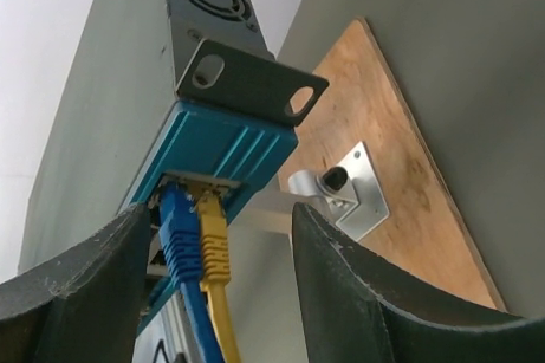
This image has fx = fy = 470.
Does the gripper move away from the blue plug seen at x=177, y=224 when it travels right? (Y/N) Y.
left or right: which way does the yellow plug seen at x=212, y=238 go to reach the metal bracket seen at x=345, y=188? right
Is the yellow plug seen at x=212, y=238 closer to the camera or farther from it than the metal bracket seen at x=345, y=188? closer
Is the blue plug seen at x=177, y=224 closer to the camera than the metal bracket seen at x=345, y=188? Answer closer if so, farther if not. closer
